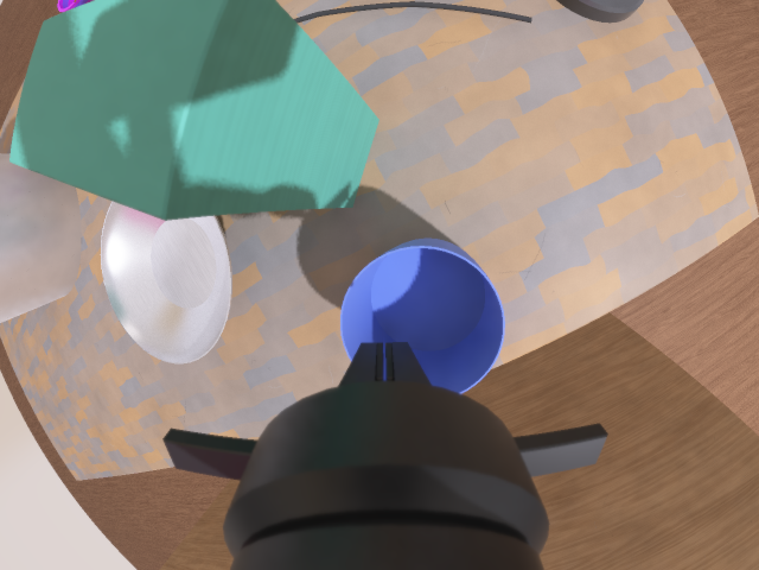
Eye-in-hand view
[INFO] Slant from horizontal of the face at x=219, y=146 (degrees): 90 degrees
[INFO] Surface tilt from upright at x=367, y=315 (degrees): 3 degrees
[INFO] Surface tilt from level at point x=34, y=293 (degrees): 87 degrees
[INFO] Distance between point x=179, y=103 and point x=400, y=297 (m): 0.194 m
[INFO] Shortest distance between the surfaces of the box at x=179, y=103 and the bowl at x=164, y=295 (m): 0.008 m
